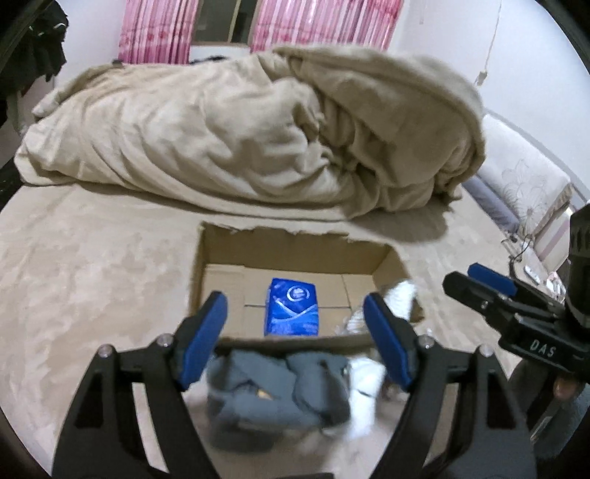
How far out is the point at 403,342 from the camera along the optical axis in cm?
7.5

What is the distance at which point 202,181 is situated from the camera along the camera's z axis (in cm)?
33.3

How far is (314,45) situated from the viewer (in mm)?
289

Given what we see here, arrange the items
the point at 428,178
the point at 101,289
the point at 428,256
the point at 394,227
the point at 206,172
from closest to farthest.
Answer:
1. the point at 101,289
2. the point at 206,172
3. the point at 428,178
4. the point at 428,256
5. the point at 394,227

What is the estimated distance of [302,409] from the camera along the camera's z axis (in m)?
0.141

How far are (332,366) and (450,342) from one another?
9.56 inches

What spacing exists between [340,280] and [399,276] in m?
0.083

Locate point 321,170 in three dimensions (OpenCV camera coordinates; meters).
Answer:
(0.048, -0.117, 0.372)

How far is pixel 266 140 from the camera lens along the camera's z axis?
30.2 centimetres

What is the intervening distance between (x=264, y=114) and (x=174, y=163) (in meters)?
0.160

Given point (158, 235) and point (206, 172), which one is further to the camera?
point (206, 172)

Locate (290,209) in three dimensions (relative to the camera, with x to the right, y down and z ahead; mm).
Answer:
(-5, -51, 391)

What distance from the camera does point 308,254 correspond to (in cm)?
28.6

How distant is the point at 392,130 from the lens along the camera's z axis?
0.290 m

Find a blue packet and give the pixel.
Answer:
(291,308)

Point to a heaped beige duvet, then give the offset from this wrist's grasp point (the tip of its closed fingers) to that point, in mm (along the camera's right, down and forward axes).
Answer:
(240, 140), offset (-76, -175, 166)

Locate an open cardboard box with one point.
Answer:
[218, 254]

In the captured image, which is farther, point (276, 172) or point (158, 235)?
point (276, 172)

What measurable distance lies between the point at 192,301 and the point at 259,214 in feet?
0.699

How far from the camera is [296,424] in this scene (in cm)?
13.6

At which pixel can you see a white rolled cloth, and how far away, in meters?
[363, 376], 0.185 meters
